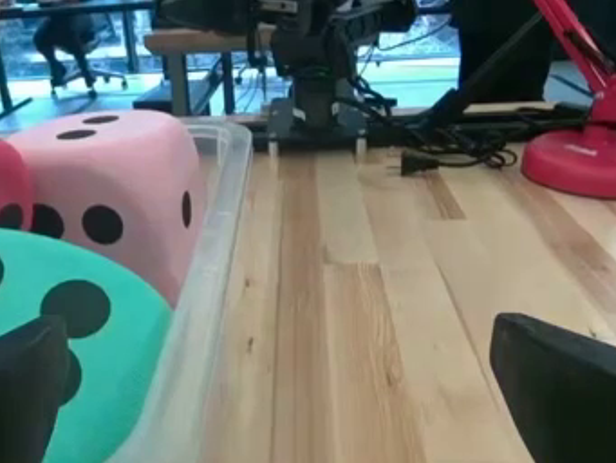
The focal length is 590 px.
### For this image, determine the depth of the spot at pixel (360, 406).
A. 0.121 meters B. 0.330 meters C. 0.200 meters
B

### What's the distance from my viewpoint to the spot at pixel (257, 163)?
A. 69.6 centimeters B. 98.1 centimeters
A

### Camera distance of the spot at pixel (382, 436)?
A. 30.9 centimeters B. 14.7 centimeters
A

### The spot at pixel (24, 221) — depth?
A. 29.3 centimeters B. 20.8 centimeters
B

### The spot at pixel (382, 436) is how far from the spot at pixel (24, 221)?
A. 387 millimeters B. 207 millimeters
B

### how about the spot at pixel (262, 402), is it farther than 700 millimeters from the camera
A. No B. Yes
A

